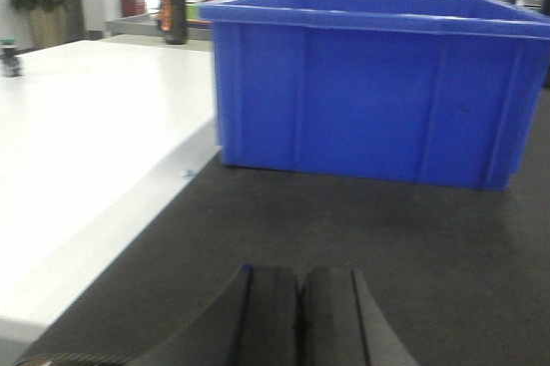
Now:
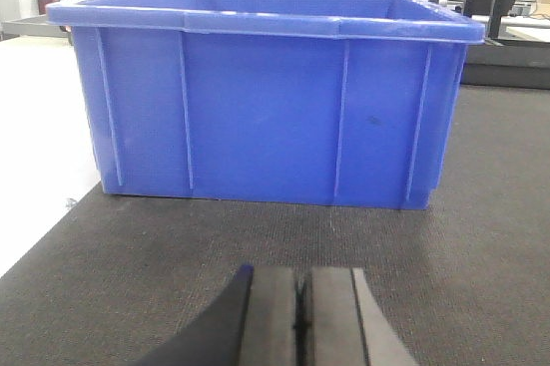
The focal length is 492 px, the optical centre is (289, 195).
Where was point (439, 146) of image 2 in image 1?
[522, 133]
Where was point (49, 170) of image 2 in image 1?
[171, 144]
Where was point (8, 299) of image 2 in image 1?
[168, 233]
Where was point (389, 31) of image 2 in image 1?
[485, 28]
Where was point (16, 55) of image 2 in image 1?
[120, 48]
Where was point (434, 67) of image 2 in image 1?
[522, 62]
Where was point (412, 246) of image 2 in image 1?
[493, 219]
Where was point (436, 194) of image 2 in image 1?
[515, 179]
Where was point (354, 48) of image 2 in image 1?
[452, 43]
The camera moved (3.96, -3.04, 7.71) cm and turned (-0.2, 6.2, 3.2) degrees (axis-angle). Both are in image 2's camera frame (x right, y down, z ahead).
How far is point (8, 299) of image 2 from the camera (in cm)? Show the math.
Match in image 1: (168, 233)
Lens distortion: small
Corrected for the turn = (168, 233) rotated by (0.2, -6.2, -3.2) degrees = (112, 241)
Shift in x = 112 - 8 = 104 px
Pixels from centre = 112 - 289 = -177 px
Depth = (focal length × move right - pixels from centre × move ahead) / shift = (492 × 3.96 - (-177) × 7.71) / 104 = (1948.32 - (-1364.67)) / 104 = 3312.99 / 104 = 31.9 cm
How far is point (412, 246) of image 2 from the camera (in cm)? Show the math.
Match in image 1: (493, 219)
Lens distortion: small
Corrected for the turn = (493, 219) rotated by (0.2, -6.2, -3.2) degrees = (434, 207)
Shift in y = 207 - 246 = -39 px
Pixels from centre = 207 - 195 = 12 px
Depth = (focal length × move down - pixels from centre × move ahead) / shift = (492 × (-3.04) - 12 × 7.71) / (-39) = (-1495.68 - 92.52) / (-39) = -1588.2 / (-39) = 40.7 cm
